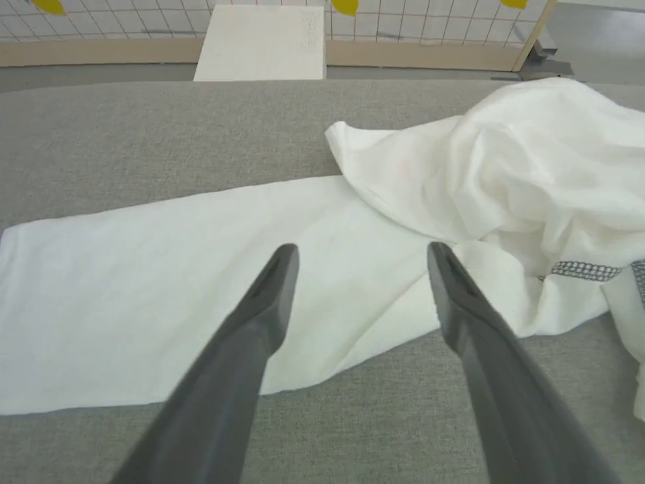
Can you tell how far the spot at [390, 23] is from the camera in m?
0.670 m.
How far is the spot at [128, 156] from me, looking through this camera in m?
0.231 m.
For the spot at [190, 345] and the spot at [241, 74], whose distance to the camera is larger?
The spot at [241, 74].
